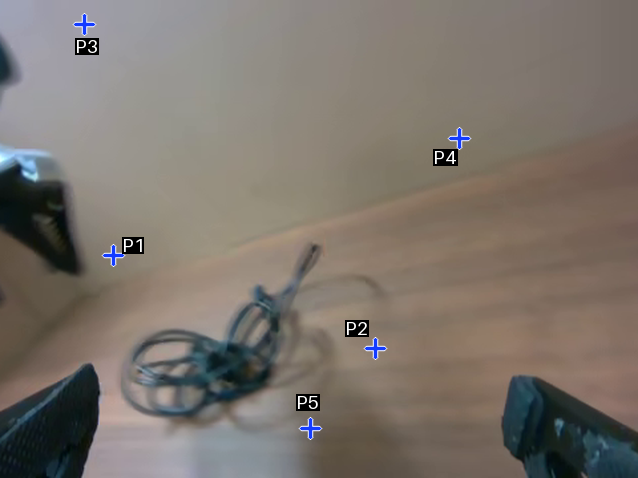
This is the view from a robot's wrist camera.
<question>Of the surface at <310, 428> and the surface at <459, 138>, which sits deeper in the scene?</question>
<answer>The surface at <459, 138> is deeper.</answer>
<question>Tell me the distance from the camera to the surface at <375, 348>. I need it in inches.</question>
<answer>The depth is 16.0 inches.</answer>
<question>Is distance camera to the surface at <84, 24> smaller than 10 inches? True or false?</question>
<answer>false</answer>
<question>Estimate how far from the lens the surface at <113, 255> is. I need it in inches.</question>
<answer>Maybe 37.4 inches.</answer>
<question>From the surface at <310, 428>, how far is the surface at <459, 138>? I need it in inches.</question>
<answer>About 16.5 inches apart.</answer>
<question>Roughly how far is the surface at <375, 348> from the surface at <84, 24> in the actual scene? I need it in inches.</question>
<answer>25.0 inches</answer>
